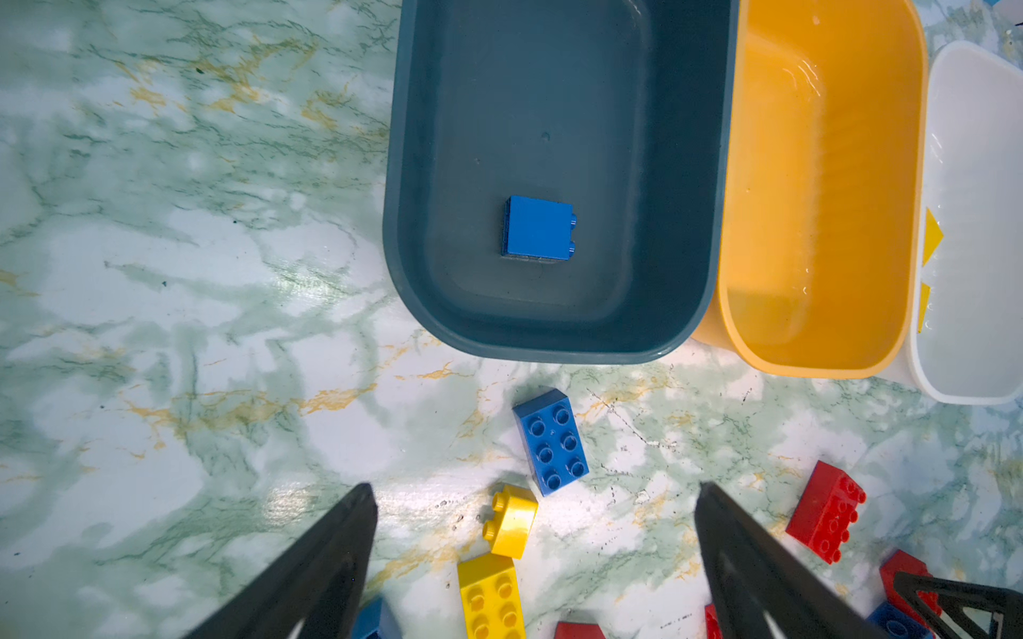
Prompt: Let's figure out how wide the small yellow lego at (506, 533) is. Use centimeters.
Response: 2.3 centimetres

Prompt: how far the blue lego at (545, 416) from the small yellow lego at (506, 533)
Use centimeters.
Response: 6.8 centimetres

